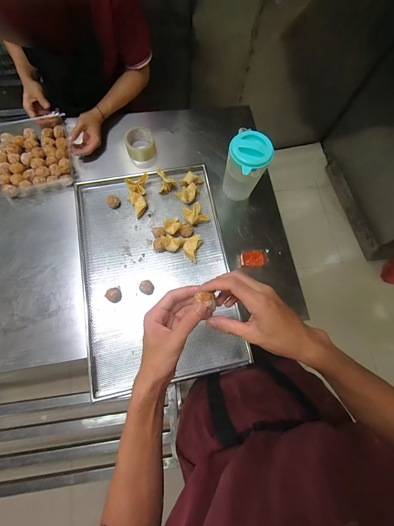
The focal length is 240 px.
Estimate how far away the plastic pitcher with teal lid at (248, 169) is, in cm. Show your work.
Endpoints: (264, 134), (225, 195)
Actual span ≈ 21.5 cm
Apparent span = √((264 - 225)² + (195 - 134)²) = 72 px
Distance = focal length · actual span / apparent span = 240 · 21.5 / 72 = 71.7 cm
